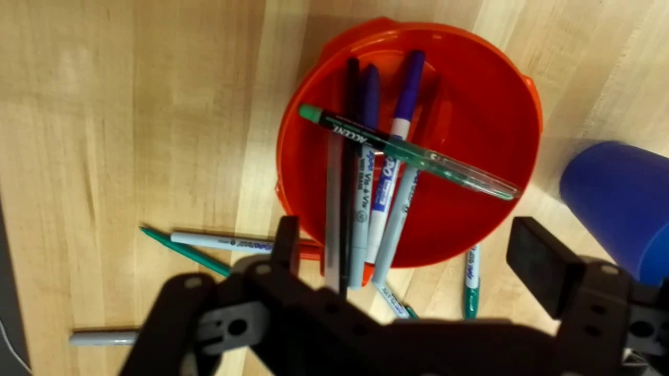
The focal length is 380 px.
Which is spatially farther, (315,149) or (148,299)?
(148,299)

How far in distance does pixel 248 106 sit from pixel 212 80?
0.092 feet

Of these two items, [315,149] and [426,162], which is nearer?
[426,162]

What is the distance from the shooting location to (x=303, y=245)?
31.8 centimetres

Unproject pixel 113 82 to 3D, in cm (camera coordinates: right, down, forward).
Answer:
(-14.8, -7.1, 25.5)

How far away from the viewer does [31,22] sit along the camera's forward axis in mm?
237

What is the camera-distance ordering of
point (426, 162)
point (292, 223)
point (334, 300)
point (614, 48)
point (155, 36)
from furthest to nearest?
point (614, 48)
point (155, 36)
point (426, 162)
point (292, 223)
point (334, 300)

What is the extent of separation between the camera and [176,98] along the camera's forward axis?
26.2 cm

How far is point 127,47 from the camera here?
0.807ft

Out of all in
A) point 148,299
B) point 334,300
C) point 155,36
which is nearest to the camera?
point 334,300

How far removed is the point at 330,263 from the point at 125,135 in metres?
0.176

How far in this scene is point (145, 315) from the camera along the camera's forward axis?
353 mm

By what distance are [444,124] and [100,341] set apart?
356 mm

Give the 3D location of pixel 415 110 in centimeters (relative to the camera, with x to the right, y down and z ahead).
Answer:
(5.3, -5.1, 25.4)

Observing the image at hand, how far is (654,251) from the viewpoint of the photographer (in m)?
0.222

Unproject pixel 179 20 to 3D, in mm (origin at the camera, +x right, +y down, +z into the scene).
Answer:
(-98, -105, 240)

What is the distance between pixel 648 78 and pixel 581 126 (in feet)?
0.174

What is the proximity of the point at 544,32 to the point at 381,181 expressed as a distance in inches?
5.97

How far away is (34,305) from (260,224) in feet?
0.719

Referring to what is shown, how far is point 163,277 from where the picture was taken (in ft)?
1.094

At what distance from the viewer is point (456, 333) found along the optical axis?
91mm

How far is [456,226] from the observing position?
242mm
